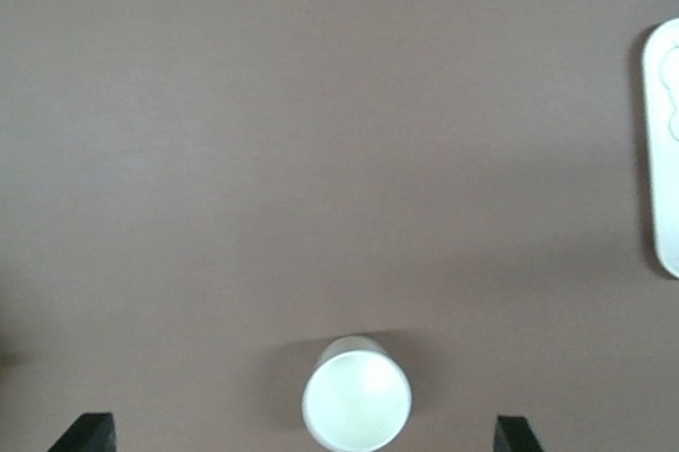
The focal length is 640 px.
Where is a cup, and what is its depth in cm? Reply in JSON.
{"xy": [358, 394], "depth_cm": 47.5}
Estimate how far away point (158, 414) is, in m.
0.56
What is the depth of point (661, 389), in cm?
56.4
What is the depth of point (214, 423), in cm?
55.7
